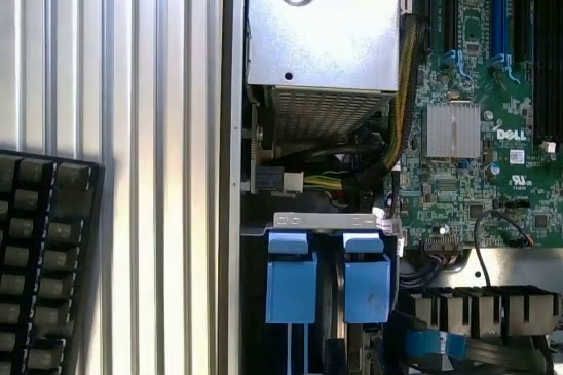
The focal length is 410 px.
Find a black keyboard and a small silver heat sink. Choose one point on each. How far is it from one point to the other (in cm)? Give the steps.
Black keyboard: at (41, 295), depth ≈ 26.8 cm
Small silver heat sink: at (454, 132), depth ≈ 31.1 cm
Difference in the image plane ≈ 31.1 cm
Depth difference = 31.1 - 26.8 = 4.3 cm
Straight-line distance = √(difference in the image plane² + depth difference²) = √(31.1² + 4.3²) = 31.4 cm
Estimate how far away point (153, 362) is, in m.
0.315
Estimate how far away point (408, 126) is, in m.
0.238
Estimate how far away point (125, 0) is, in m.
0.309
